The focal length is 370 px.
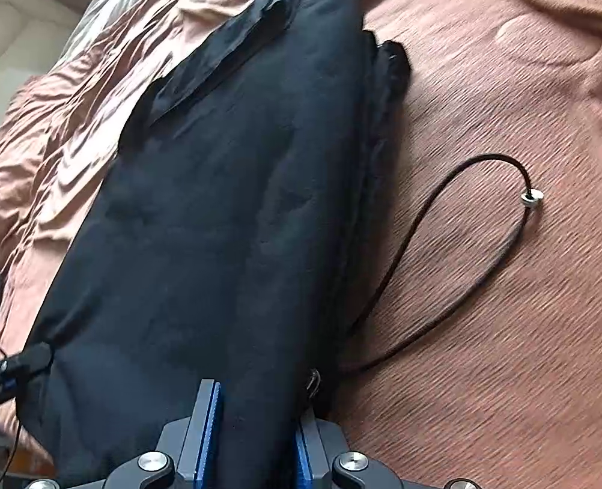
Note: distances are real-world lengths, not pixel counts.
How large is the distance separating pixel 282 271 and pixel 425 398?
6.9cm

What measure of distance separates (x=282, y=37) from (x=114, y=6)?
38.21 inches

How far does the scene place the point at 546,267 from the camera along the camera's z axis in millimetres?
119

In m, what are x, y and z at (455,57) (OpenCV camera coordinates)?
(0.090, -0.109, 0.185)

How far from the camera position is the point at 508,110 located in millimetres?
153

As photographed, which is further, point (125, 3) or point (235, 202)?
point (125, 3)

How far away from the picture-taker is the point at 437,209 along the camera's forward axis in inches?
6.09

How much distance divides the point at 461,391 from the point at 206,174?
0.451ft

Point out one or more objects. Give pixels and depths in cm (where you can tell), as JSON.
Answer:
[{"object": "blanket", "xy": [556, 313], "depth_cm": 11.0}, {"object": "thin black cord", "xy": [486, 276]}]

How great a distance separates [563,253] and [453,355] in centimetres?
5.8

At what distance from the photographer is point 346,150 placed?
0.440 ft

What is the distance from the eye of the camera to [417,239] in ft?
0.506

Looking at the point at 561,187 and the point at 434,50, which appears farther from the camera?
the point at 434,50

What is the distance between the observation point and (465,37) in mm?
187

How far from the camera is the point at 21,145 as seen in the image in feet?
2.273

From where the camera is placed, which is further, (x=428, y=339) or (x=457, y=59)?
(x=457, y=59)

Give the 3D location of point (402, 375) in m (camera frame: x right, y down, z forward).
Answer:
(0.039, 0.048, 0.133)

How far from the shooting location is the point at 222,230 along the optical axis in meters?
0.150
